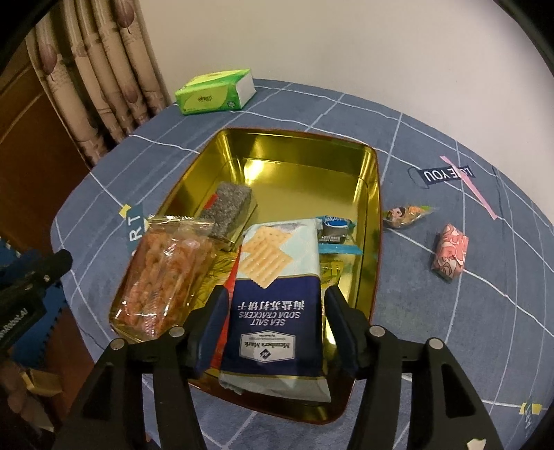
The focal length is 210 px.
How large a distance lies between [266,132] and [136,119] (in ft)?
2.560

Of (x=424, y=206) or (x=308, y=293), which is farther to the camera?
(x=424, y=206)

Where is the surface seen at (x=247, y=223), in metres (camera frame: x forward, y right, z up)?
(0.207, -0.028, 0.012)

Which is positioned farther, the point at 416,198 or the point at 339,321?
the point at 416,198

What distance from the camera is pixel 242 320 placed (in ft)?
0.372

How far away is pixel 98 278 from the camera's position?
18.5cm

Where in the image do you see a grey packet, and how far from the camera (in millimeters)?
(232, 204), 187 millimeters

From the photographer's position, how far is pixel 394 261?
177mm

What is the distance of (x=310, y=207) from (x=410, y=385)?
0.196m

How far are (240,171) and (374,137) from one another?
0.203 metres

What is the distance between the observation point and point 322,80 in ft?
1.193

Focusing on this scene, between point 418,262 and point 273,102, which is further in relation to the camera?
point 273,102

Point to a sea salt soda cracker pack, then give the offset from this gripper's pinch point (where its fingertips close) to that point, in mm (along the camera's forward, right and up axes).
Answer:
(273, 249), offset (13, -3, 28)

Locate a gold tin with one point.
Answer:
(304, 145)

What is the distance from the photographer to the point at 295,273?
126 mm

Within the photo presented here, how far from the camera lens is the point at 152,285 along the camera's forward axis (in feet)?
0.399

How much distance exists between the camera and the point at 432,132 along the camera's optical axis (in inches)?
11.21

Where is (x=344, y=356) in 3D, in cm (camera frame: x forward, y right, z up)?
(7.3, 2.8, -4.9)

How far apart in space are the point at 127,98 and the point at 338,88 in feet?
2.482

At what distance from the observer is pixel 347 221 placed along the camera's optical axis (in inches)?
6.75
